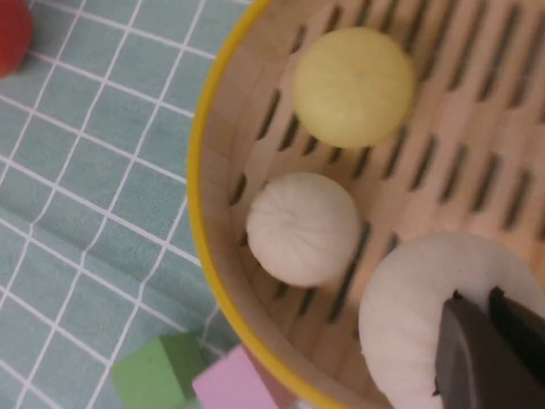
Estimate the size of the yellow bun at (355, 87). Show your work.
Actual span ≈ 5.4 cm
Edge pixels: (294, 87), (415, 87)
Span in the image = 415 - 294 = 121 px
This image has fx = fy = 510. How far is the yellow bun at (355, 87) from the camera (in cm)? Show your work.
Depth = focal length × actual span / span in the image = 510 × 5.4 / 121 = 22.8 cm
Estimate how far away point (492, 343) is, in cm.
8.6
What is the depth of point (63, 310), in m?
0.32
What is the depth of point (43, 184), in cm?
35.0
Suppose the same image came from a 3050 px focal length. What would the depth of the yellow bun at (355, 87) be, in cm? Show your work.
Depth = focal length × actual span / span in the image = 3050 × 5.4 / 121 = 136.1 cm
